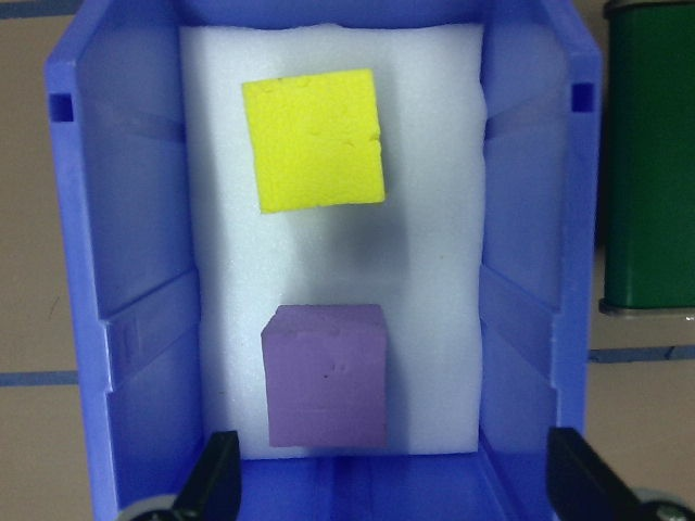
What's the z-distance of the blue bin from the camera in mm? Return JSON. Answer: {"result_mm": 198}
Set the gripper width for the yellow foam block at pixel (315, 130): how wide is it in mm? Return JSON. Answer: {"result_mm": 57}
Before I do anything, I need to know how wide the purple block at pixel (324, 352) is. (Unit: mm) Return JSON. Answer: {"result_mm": 56}
